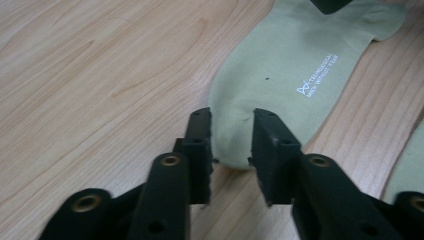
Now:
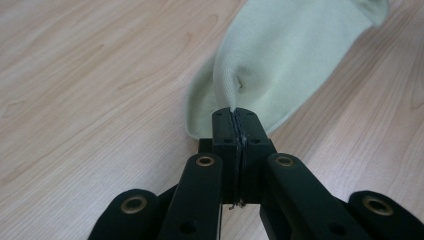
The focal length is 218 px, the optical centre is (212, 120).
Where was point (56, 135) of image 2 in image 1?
[27, 166]
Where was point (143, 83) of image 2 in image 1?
[146, 87]
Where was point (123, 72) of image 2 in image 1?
[119, 74]
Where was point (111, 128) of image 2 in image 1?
[103, 152]
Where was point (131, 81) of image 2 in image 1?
[130, 85]
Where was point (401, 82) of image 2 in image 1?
out of view
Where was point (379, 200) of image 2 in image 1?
on the gripper
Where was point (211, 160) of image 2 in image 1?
on the gripper
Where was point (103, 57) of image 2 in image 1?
[93, 56]
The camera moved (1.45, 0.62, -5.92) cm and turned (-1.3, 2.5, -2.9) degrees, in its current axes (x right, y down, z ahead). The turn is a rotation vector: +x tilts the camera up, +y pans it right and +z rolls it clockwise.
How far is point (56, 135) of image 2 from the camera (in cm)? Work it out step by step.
Match in image 1: (27, 166)
Lens distortion: small
Corrected for the turn = (27, 166) rotated by (1.3, -2.5, 2.9) degrees = (9, 153)
Disparity in x = 9 - 56 = -47 px
Pixels from centre = 9 - 212 = -203 px
Depth = (focal length × move right - pixels from centre × move ahead) / disparity = (218 × 1.45 - (-203) × (-5.92)) / (-47) = (316.1 - 1201.76) / (-47) = -885.66 / (-47) = 18.8 cm
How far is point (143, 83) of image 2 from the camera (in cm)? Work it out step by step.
Match in image 1: (146, 87)
Lens distortion: small
Corrected for the turn = (146, 87) rotated by (1.3, -2.5, 2.9) degrees = (137, 78)
Disparity in x = 137 - 143 = -6 px, too small to triangulate
Depth by eye ≈ 21.3 cm
